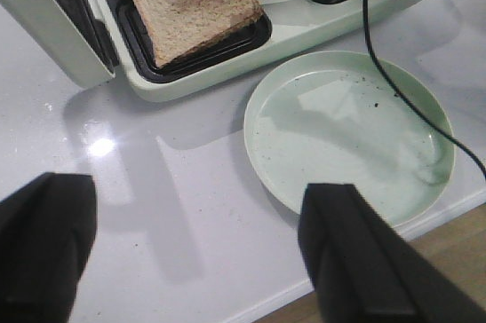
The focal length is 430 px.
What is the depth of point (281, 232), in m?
0.377
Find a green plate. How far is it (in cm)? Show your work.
Location: (327, 122)
Edges: (271, 73), (409, 219)
Span in pixels = sqrt((409 - 271)^2 + (219 - 73)^2) = 201 px
Real span: about 17.9 cm
Distance = focal length * real span / span in pixels = 430 * 17.9 / 201 = 38.3 cm
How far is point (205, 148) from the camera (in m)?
0.423
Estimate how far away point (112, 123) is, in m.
0.445
